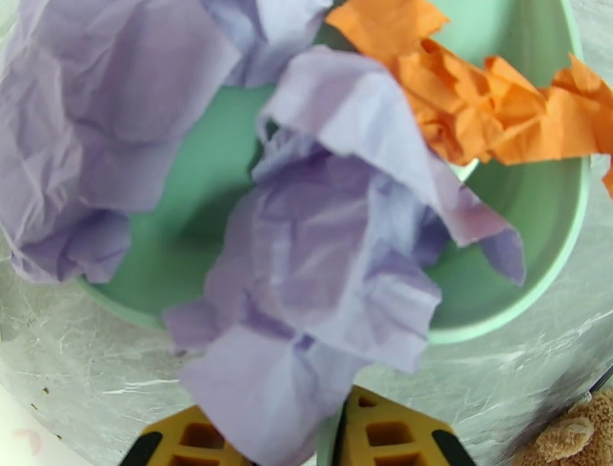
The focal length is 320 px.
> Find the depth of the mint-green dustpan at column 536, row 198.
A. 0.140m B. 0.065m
B
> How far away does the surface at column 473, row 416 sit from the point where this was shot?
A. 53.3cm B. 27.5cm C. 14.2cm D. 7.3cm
C
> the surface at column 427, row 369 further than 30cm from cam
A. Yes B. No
B
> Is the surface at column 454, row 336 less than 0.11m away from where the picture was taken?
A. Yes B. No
A
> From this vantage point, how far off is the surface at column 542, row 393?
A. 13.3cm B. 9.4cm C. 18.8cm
A
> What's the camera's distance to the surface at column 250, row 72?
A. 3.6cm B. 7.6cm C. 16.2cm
B
